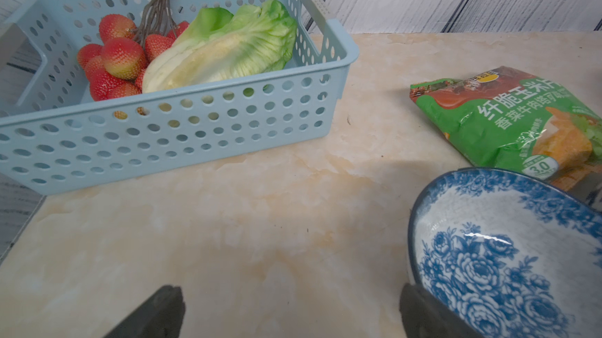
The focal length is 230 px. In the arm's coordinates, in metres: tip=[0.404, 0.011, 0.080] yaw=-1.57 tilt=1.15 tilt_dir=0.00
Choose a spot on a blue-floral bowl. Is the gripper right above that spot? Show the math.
Blue-floral bowl: at (507, 254)
Where the gripper would land: (282, 311)
Error right in the picture ≈ 0.152 m
Error up in the picture ≈ 0.028 m
Picture right, in the arm's axes = (cos(yaw), sin(yaw)) = (cos(-1.57), sin(-1.57)) = (0.001, -1.000)
Picture up, in the arm's axes = (-sin(yaw), cos(yaw)) = (1.000, 0.001)
Move = error right × picture right + error up × picture up = 0.152 × (0.001, -1.000) + 0.028 × (1.000, 0.001) = (0.028, -0.152) m
Goal = tip + move = (0.404, 0.011) + (0.028, -0.152) = (0.432, -0.141) m
Length of the move = √(0.028² + (-0.152)²) = 0.155 m
Lined up (within 0.02 m)? 0.155 ≥ 0.02, so no
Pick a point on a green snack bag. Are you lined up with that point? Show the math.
Green snack bag: at (509, 117)
Where the gripper would land: (282, 311)
Error right in the picture ≈ 0.186 m
Error up in the picture ≈ 0.119 m
Picture right, in the arm's axes = (cos(yaw), sin(yaw)) = (cos(-1.57), sin(-1.57)) = (0.001, -1.000)
Picture up, in the arm's axes = (-sin(yaw), cos(yaw)) = (1.000, 0.001)
Move = error right × picture right + error up × picture up = 0.186 × (0.001, -1.000) + 0.119 × (1.000, 0.001) = (0.119, -0.186) m
Goal = tip + move = (0.404, 0.011) + (0.119, -0.186) = (0.523, -0.175) m
Length of the move = √(0.119² + (-0.186)²) = 0.221 m
Lined up (within 0.02 m)? 0.221 ≥ 0.02, so no
